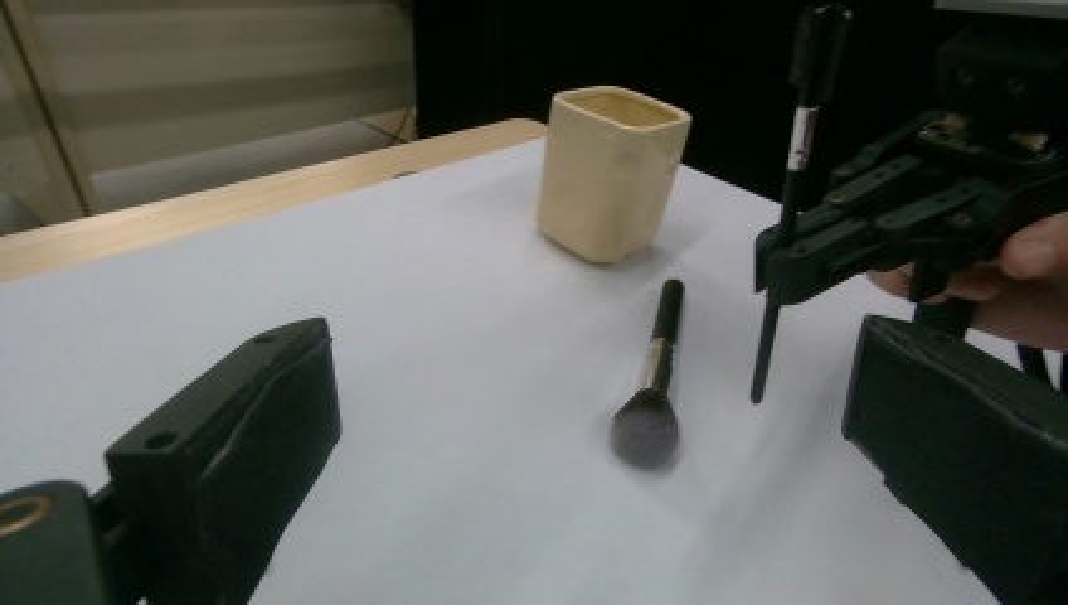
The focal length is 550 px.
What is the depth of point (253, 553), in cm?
6.8
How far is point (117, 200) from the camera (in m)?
1.38
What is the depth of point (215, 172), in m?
1.55
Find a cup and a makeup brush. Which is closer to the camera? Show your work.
Cup: pixel (618, 132), depth ≈ 35.1 cm
Makeup brush: pixel (643, 422), depth ≈ 26.4 cm
Comparison: 26.4 < 35.1
Closer: makeup brush
